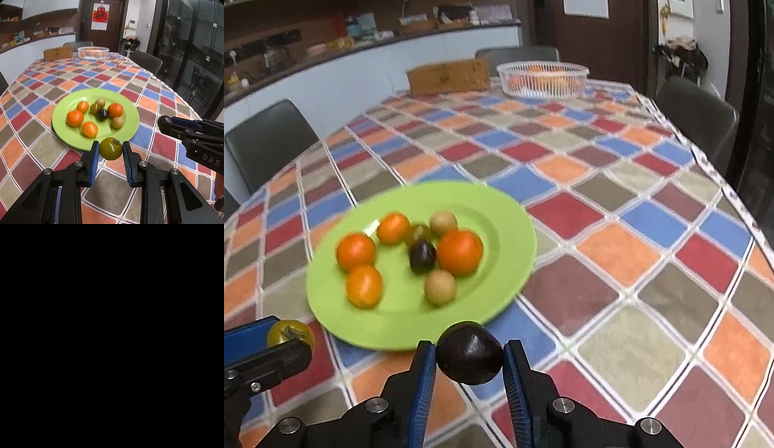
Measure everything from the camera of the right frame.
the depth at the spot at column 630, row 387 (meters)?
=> 0.164 m
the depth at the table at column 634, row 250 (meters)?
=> 0.270 m
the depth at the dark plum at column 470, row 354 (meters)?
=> 0.108 m
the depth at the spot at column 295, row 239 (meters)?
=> 0.322 m
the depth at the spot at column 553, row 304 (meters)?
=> 0.225 m
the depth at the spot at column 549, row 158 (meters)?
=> 0.430 m
